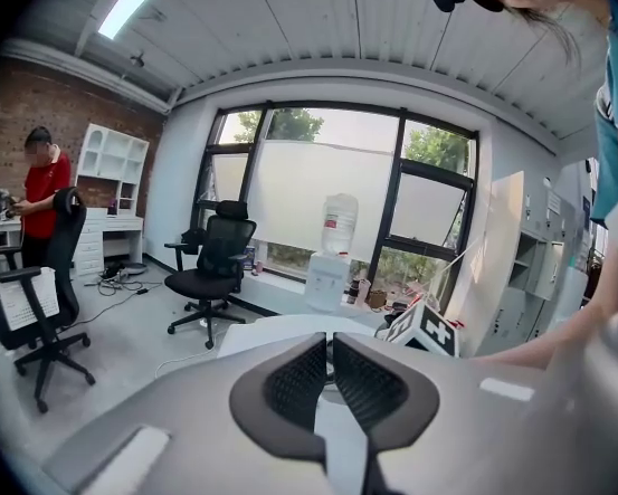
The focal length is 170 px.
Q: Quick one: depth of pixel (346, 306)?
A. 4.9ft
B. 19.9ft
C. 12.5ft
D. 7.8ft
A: A
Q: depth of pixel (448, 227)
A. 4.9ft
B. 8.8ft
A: A
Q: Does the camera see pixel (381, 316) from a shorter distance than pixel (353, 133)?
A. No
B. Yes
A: B
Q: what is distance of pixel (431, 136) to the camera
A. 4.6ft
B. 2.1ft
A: A
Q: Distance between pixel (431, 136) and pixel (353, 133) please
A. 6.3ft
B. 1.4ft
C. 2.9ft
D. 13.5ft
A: C
